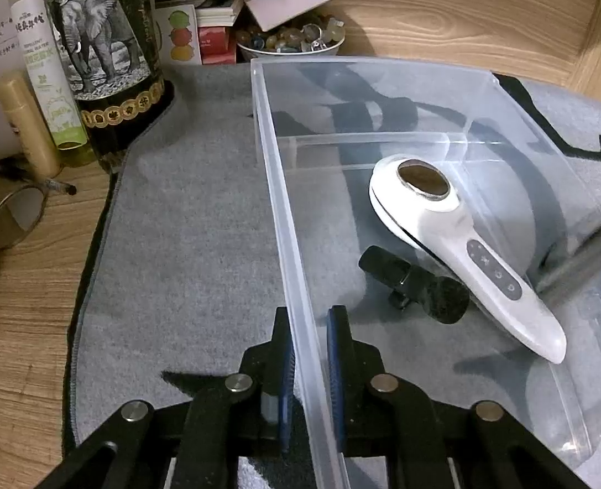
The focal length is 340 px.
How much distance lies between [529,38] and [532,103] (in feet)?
0.446

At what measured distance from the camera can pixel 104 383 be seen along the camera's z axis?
0.461ft

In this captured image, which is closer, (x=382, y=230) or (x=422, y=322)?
(x=422, y=322)

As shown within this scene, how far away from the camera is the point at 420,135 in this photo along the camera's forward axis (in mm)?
226

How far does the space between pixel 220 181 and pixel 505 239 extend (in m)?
0.195

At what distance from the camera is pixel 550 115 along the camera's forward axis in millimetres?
304

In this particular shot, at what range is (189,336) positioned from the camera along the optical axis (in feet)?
0.522

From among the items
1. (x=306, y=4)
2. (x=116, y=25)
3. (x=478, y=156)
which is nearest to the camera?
(x=116, y=25)

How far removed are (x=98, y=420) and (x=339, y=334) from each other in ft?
0.424

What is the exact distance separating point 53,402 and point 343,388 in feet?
0.555

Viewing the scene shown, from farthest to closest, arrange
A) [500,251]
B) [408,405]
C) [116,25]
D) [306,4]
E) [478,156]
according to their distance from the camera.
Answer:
[306,4] → [478,156] → [500,251] → [116,25] → [408,405]

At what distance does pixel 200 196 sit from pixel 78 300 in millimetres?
104

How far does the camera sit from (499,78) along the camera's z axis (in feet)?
1.094

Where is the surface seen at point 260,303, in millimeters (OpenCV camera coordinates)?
(-20, 30, 172)

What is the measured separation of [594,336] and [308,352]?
0.670 feet

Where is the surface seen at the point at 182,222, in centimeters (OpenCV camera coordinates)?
(-7.3, -1.3, 20.0)

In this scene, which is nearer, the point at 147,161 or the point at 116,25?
the point at 116,25

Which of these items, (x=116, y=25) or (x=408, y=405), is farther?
(x=116, y=25)

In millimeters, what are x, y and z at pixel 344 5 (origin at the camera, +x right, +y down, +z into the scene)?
(47, -270, 315)

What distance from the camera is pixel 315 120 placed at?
0.673ft

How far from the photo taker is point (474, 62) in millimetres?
379

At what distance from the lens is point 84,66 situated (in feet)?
0.516

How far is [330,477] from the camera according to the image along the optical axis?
2.53 inches
